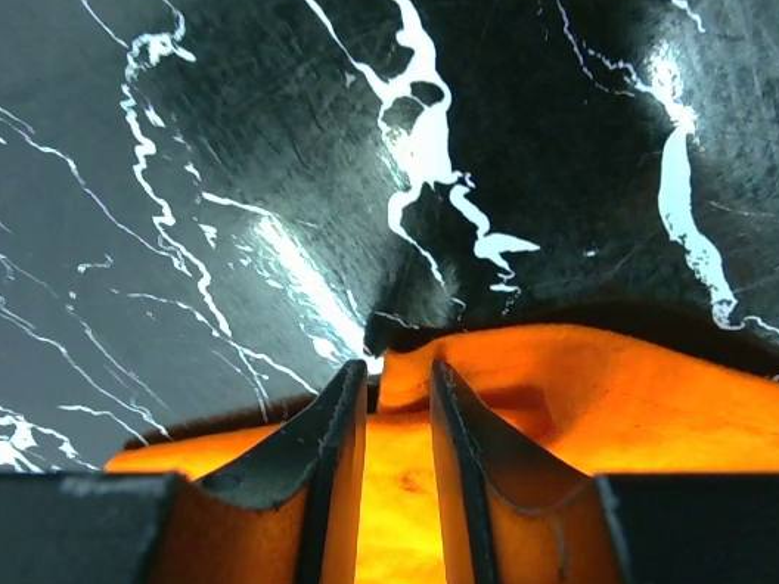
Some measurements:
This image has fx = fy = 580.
The distance from the camera to the orange cloth seen at (613, 403) is 13.2 centimeters.
The side offset from the fingertips to the orange cloth seen at (613, 403) works out to 5.0 centimeters to the right.
